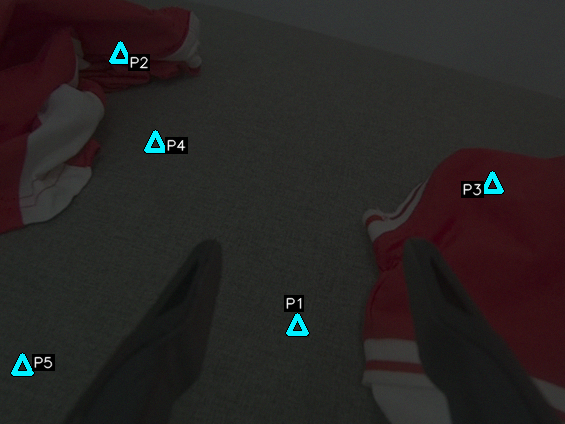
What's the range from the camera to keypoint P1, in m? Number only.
0.181
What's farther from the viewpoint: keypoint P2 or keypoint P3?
keypoint P2
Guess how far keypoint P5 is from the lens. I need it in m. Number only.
0.163
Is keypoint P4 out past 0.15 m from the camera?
Yes.
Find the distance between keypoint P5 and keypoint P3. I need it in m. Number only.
0.216
